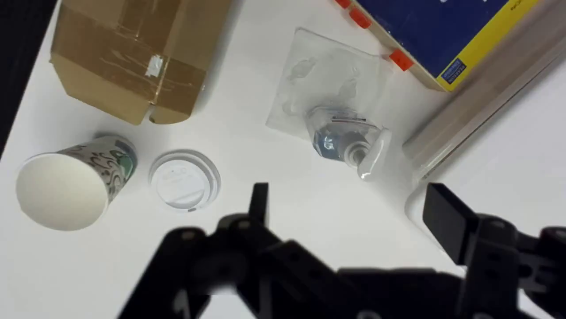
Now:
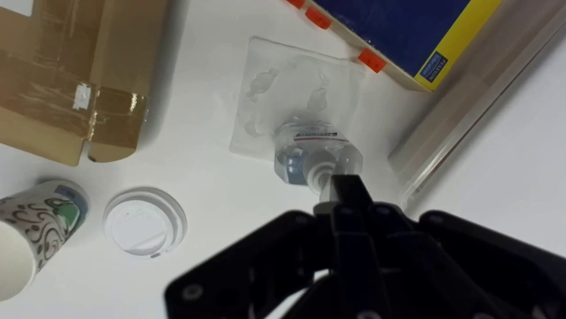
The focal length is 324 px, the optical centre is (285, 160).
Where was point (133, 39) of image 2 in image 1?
[203, 21]
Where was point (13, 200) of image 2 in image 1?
[87, 148]
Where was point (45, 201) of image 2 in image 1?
[110, 152]
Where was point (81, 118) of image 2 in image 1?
[151, 84]
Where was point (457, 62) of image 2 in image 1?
[473, 69]
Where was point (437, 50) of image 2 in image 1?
[458, 57]
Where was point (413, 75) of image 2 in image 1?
[435, 76]
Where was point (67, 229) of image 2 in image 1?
[125, 178]
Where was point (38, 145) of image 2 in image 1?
[109, 103]
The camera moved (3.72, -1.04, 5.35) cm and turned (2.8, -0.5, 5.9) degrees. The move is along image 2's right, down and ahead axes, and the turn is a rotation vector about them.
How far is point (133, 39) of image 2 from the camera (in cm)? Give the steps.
Match in image 1: (203, 21)
Lens distortion: small
With the camera's turn undone = (203, 21) rotated by (-2.8, 0.5, -5.9) degrees = (195, 48)
Disparity in x = 195 - 133 = 62 px
Pixels from centre = 195 - 285 = -90 px
Depth = (focal length · move right - pixels from centre · move ahead) / disparity = (324 · 3.72 - (-90) · 5.35) / 62 = (1205.28 - (-481.5)) / 62 = 1686.78 / 62 = 27.2 cm
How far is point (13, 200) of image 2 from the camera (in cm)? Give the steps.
Match in image 1: (87, 148)
Lens distortion: small
With the camera's turn undone = (87, 148) rotated by (-2.8, 0.5, -5.9) degrees = (91, 184)
Disparity in x = 91 - 13 = 78 px
Pixels from centre = 91 - 285 = -194 px
Depth = (focal length · move right - pixels from centre · move ahead) / disparity = (324 · 3.72 - (-194) · 5.35) / 78 = (1205.28 - (-1037.9)) / 78 = 2243.18 / 78 = 28.8 cm
